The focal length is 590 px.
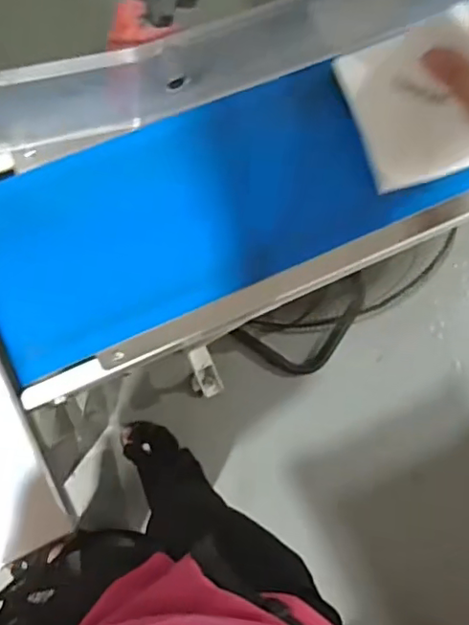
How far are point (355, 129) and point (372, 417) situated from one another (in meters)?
1.08

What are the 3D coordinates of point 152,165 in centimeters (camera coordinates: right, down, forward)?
(-7.0, -12.6, 50.1)

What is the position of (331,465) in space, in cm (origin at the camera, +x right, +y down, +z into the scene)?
(23.8, 37.8, 147.2)

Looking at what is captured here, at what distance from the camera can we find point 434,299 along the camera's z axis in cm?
142.6

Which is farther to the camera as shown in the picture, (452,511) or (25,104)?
(452,511)

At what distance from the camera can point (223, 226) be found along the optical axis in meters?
0.51

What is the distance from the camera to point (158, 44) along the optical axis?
16.60 inches

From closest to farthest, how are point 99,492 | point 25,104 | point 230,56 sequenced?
point 25,104, point 230,56, point 99,492

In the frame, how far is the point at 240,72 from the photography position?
49.2cm

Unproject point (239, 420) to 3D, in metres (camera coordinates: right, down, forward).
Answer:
(0.011, 0.242, 1.326)

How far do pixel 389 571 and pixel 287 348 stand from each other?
56.4 cm

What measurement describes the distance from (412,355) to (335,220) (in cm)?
101.9

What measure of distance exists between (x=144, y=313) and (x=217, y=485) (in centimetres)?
88.4

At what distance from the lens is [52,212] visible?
1.600ft

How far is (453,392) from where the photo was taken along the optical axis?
140.9cm

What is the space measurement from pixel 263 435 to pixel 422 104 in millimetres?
928

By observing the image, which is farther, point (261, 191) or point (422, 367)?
point (422, 367)

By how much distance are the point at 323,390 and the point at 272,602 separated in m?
1.06

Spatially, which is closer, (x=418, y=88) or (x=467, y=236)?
(x=418, y=88)

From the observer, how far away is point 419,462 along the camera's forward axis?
1.41m

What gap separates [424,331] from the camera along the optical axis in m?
1.44

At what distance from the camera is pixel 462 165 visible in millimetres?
486

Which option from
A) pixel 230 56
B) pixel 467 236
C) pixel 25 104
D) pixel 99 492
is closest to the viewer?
pixel 25 104
